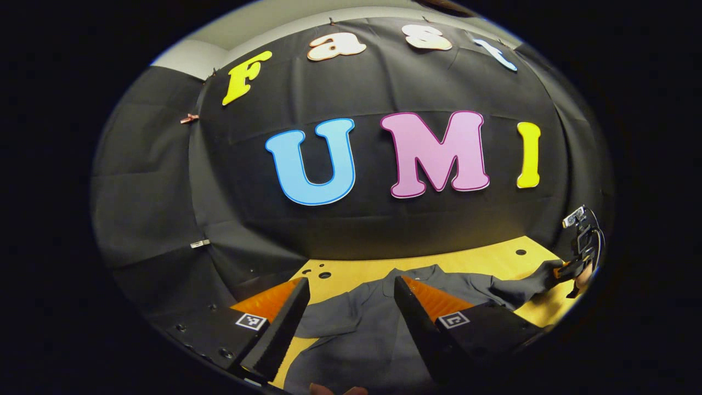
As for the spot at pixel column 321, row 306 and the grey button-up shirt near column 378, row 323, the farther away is the spot at pixel column 321, row 306.
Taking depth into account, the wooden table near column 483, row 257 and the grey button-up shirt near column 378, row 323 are 517 millimetres apart.
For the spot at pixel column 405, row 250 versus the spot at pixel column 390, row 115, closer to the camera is the spot at pixel column 390, row 115.
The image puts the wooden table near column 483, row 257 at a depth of 525 millimetres.
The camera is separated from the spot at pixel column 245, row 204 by 685 millimetres.
